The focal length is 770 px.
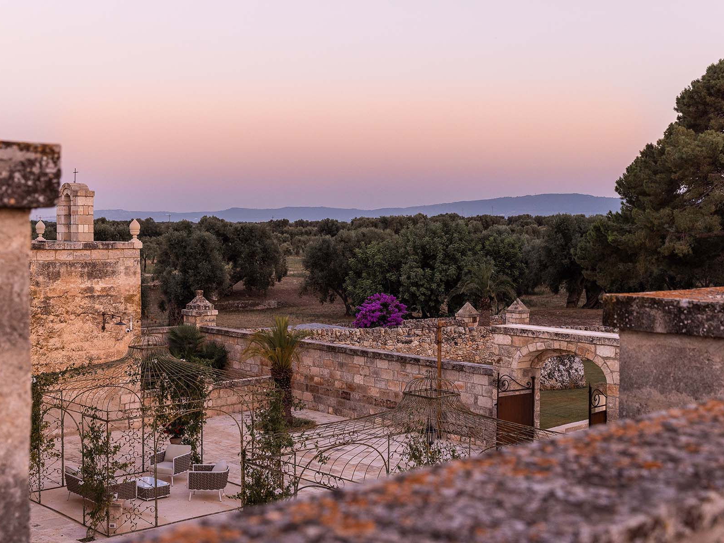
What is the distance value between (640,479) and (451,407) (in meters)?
10.2

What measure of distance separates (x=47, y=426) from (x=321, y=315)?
26.6 m

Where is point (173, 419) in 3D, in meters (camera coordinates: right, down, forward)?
(-3.04, 2.39, 12.44)

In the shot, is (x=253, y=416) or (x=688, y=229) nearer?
(x=253, y=416)

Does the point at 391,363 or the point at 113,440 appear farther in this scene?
the point at 391,363

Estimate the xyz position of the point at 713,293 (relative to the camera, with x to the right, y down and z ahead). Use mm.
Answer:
(2400, 150, 5344)

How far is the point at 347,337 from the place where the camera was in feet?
68.5

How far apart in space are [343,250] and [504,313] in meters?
18.3

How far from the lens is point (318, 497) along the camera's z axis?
5.18ft

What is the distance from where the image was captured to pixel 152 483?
12.1 meters

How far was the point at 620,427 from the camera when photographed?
1.96 metres

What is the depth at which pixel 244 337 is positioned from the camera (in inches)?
784

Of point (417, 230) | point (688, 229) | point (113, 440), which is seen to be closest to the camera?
point (113, 440)

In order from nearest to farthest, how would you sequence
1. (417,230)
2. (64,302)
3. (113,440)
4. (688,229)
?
(113,440)
(64,302)
(688,229)
(417,230)

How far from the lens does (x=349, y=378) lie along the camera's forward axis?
57.2 ft

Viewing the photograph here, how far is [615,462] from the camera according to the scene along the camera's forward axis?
1.69 m

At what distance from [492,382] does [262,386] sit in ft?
14.2

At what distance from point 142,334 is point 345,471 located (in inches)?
286

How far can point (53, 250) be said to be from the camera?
14971 mm

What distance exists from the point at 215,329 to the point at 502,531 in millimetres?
20154

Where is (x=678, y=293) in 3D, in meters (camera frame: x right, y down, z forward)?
(2.09, 0.15, 5.17)

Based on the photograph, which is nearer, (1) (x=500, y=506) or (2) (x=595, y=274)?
(1) (x=500, y=506)

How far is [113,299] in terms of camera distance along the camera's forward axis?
15.9m
